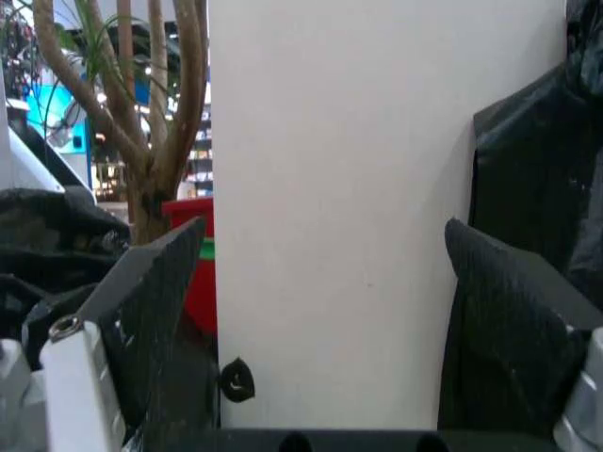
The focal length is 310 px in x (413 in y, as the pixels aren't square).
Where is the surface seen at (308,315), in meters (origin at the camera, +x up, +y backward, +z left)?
(-0.112, -0.533, -0.016)

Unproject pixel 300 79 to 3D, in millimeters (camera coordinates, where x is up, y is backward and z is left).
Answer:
(177, -481, -1)

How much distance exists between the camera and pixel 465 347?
1.466ft

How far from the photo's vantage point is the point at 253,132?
1.653 feet

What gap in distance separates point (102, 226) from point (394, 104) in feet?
2.251

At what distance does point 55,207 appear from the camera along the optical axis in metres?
0.726

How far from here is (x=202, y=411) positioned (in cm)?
47.1

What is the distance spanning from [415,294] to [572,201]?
223 mm

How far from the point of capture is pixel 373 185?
1.597ft

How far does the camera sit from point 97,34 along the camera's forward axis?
79.0cm

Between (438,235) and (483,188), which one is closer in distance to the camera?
(483,188)

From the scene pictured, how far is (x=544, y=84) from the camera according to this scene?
396 mm

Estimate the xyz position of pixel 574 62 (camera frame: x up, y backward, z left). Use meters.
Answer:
(0.160, -0.389, -0.350)

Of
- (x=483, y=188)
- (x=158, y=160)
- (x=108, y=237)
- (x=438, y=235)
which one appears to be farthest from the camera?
(x=158, y=160)

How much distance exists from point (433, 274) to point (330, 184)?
0.651 ft

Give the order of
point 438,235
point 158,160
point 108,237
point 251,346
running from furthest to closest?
point 158,160 > point 108,237 > point 251,346 > point 438,235

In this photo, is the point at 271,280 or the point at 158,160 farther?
the point at 158,160

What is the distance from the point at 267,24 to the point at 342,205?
0.245 meters

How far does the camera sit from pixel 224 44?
19.30 inches

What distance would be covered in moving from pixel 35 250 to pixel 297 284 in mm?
543

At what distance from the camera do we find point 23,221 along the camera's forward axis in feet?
2.266

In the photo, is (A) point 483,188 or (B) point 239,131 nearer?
(A) point 483,188

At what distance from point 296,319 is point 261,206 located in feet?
0.524
